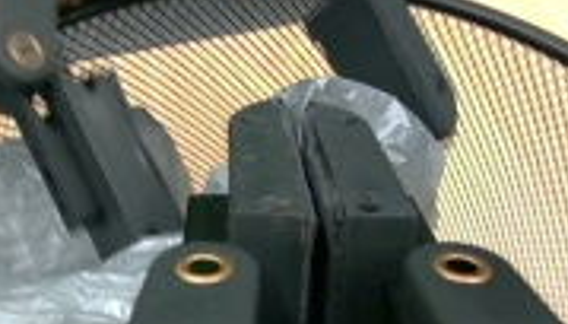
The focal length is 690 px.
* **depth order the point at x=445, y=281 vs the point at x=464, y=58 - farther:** The point at x=464, y=58.
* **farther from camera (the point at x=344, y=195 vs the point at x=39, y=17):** The point at x=39, y=17.
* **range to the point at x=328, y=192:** 0.087 meters.
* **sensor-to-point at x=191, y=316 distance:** 0.065 meters.
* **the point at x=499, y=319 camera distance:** 0.066 meters.
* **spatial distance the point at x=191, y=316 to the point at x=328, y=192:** 0.028 meters.
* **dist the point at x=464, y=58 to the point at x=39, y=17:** 0.147 meters.
